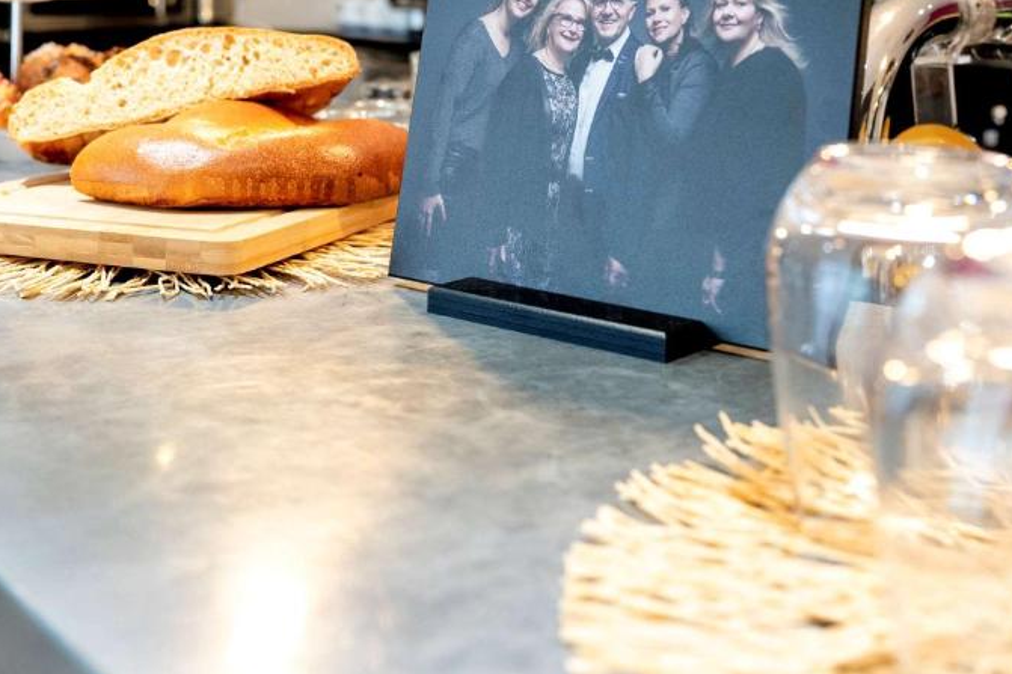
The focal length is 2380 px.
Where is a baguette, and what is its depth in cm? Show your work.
Location: (181, 85)
Opposite edges: (9, 121), (355, 53)
Span in pixels = √((355 − 9)² + (121 − 53)²) = 353 px
True span ≈ 23.9 cm
Distance from the camera = focal length × true span / span in pixels = 2380 × 23.9 / 353 = 161.1 cm
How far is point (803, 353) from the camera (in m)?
1.038
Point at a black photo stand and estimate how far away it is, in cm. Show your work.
Location: (569, 317)
Opposite edges: (427, 293), (712, 346)
Span in pixels = √((712 − 427)² + (346 − 293)²) = 290 px
True span ≈ 15.6 cm
Distance from the camera = focal length × true span / span in pixels = 2380 × 15.6 / 290 = 128.0 cm
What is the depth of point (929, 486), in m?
0.926
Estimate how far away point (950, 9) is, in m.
1.351
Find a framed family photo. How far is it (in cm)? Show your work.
Location: (626, 113)
Opposite edges: (400, 201), (863, 26)
Span in pixels = √((863 − 400)² + (201 − 26)²) = 495 px
True span ≈ 27.1 cm
Distance from the camera = focal length × true span / span in pixels = 2380 × 27.1 / 495 = 130.3 cm
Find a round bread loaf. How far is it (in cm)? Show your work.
Location: (242, 160)
Opposite edges: (76, 163), (403, 157)
Span in pixels = √((403 − 76)² + (163 − 157)²) = 327 px
True span ≈ 20.7 cm
Distance from the camera = focal length × true span / span in pixels = 2380 × 20.7 / 327 = 150.7 cm
